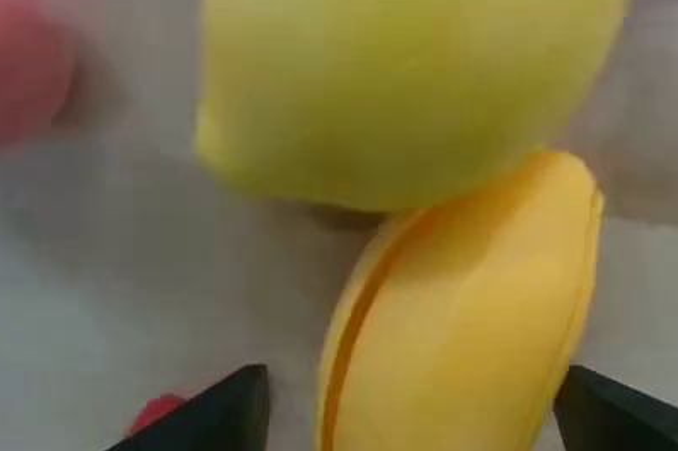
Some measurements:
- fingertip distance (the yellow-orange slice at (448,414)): 1.2 inches
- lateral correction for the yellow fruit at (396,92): Left by 0.3 inches
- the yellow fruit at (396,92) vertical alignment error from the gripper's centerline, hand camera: Up by 2.2 inches
